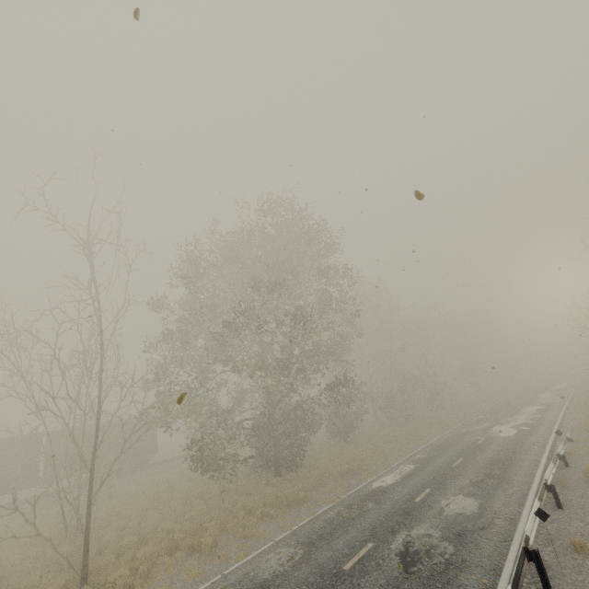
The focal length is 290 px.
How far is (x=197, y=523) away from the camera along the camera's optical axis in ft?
46.0

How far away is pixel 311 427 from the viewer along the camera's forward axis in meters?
23.7

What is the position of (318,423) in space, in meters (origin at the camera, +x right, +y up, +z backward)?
(1.92, -10.17, -23.17)

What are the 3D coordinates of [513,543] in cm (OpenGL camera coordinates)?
(626, -713, -844)

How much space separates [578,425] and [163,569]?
26481mm

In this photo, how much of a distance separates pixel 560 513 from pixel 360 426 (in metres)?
27.0

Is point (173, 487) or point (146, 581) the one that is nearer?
point (146, 581)

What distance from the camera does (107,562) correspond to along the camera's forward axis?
1156 centimetres

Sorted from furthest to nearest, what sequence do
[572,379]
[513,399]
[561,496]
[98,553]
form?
[572,379] > [513,399] > [98,553] > [561,496]

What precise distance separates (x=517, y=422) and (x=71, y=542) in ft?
97.4

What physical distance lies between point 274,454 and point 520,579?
14.9 m

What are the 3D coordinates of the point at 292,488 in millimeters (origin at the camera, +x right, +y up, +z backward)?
(-134, -11244, -17094)

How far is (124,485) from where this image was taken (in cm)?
2558

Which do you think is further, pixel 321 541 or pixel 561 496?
pixel 561 496

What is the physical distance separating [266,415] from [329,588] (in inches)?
511

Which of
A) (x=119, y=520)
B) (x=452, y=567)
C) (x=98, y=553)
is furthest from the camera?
(x=119, y=520)

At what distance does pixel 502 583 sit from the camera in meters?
7.02

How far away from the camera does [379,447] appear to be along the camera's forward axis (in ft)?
72.3

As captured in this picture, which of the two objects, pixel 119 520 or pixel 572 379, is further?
pixel 572 379
